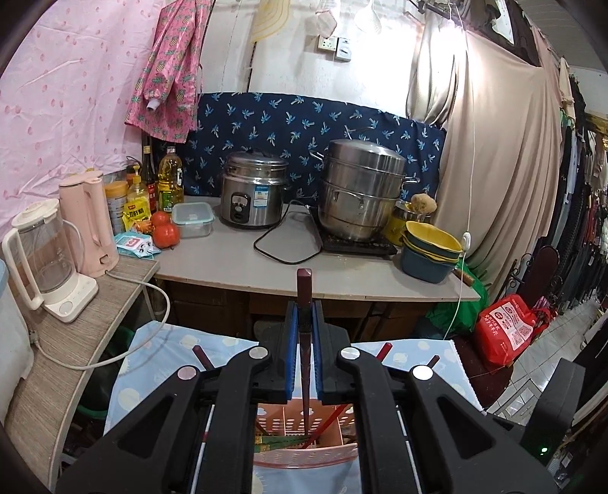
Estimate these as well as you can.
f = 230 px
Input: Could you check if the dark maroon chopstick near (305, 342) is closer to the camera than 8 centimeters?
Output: No.
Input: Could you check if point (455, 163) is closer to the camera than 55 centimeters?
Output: No.
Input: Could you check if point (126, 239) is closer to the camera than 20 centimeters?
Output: No.
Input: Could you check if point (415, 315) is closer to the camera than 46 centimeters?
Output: No.
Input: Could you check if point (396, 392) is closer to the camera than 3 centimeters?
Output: No.
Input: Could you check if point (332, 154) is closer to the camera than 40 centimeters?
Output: No.
